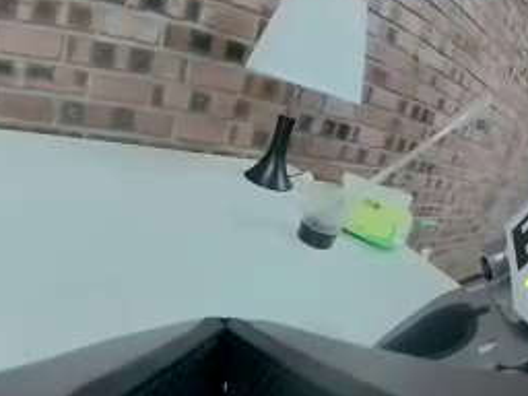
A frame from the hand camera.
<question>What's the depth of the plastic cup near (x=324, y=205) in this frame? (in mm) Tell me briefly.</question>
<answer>Depth: 390 millimetres.</answer>
